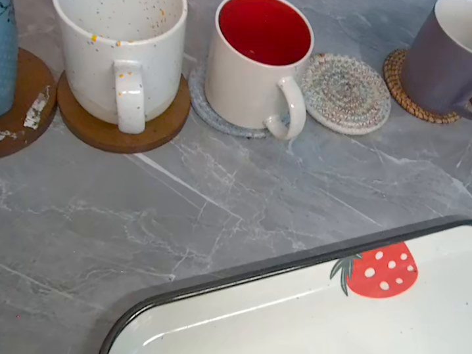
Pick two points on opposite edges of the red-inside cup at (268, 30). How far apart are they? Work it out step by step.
Actual size ≈ 8.0 cm
Opposite edges: (220, 12), (309, 46)
Size in the image = √((309 − 220)² + (46 − 12)²) = 95 px
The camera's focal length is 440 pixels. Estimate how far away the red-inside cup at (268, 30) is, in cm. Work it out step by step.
Depth = focal length × actual size ÷ size in the image = 440 × 8.0 ÷ 95 = 37.1 cm
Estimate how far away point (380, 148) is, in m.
0.449
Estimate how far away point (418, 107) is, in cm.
49.0
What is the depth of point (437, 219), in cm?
41.9
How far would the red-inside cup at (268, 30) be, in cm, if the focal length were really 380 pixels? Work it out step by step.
Depth = focal length × actual size ÷ size in the image = 380 × 8.0 ÷ 95 = 32.0 cm
